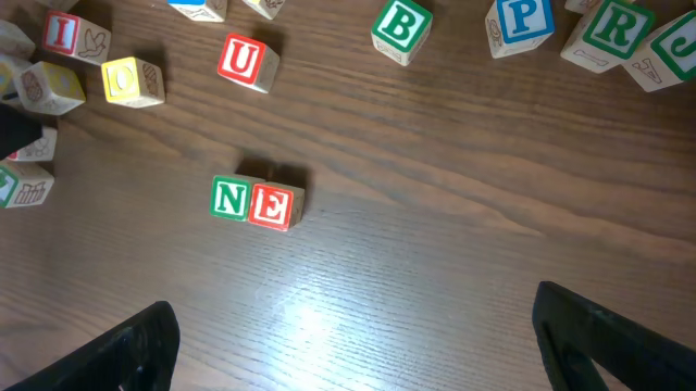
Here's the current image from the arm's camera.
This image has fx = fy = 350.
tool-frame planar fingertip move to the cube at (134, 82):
15.9 centimetres to the left; 3.9 centimetres up.
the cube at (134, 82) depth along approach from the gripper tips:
20.0 centimetres.
